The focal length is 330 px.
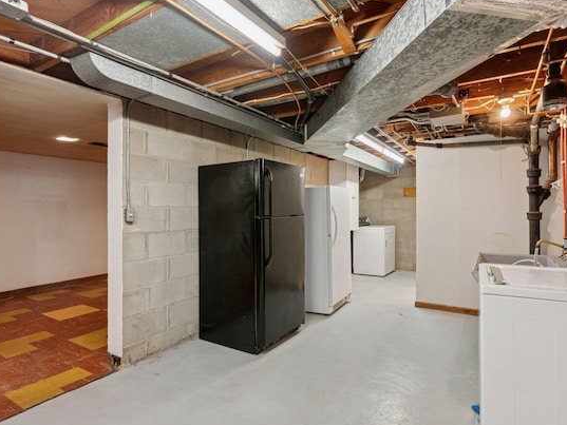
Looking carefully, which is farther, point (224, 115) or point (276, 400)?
point (224, 115)

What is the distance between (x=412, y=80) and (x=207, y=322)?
2.77 m

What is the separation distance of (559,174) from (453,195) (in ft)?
3.71

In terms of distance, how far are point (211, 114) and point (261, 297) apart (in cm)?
171

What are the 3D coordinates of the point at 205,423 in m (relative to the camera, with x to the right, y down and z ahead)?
(-0.48, 1.30, 2.04)

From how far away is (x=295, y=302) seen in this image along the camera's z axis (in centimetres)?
348

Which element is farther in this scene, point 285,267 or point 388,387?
point 285,267

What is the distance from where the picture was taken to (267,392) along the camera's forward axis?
2366mm

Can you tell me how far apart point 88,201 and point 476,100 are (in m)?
6.17

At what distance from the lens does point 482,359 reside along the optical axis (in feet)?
4.82

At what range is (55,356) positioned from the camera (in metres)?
3.00

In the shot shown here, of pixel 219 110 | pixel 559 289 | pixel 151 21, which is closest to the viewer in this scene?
pixel 559 289

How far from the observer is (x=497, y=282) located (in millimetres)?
1516

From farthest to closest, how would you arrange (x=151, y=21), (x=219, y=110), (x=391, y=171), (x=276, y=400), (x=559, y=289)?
(x=391, y=171), (x=219, y=110), (x=276, y=400), (x=151, y=21), (x=559, y=289)

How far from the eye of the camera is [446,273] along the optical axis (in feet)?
14.2

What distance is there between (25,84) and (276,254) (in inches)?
91.9

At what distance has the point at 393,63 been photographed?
177cm

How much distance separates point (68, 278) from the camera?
5730mm

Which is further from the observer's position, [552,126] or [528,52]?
[552,126]

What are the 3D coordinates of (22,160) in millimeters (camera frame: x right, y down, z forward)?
(-3995, -794, 5165)

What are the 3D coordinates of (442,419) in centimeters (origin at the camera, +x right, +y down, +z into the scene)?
(100, 130, 204)

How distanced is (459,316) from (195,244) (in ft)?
10.8

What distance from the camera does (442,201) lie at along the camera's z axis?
14.3 ft
